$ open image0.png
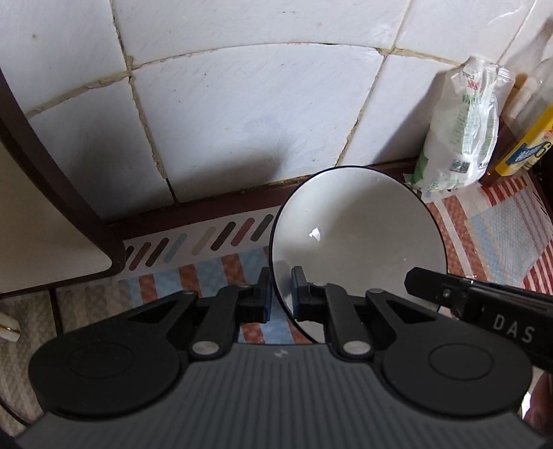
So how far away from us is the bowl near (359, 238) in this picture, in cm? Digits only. 16.5
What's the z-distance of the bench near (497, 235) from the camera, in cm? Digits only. 23.6
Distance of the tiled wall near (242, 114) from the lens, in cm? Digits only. 15.0
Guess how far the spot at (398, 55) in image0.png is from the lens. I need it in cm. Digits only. 13.4
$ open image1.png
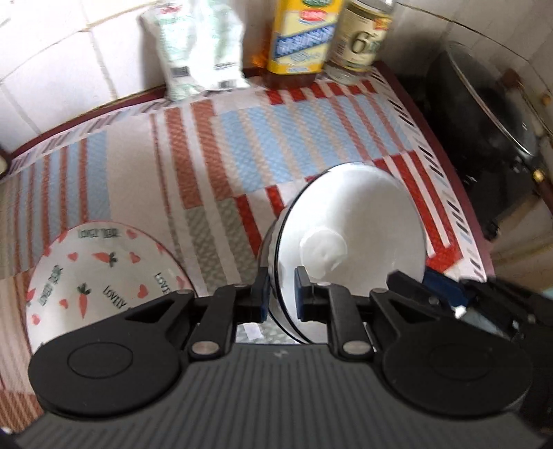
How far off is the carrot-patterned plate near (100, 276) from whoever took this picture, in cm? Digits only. 19.8
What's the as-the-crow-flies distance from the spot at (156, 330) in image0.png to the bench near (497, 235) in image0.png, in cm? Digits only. 35.0
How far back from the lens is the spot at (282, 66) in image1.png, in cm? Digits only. 28.1
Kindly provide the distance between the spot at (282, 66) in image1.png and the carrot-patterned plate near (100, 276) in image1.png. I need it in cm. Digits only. 31.0
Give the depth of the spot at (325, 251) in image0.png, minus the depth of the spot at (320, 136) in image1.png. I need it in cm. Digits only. -14.5
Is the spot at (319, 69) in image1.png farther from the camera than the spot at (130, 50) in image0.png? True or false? True.
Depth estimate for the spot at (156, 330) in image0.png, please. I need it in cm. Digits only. 6.6
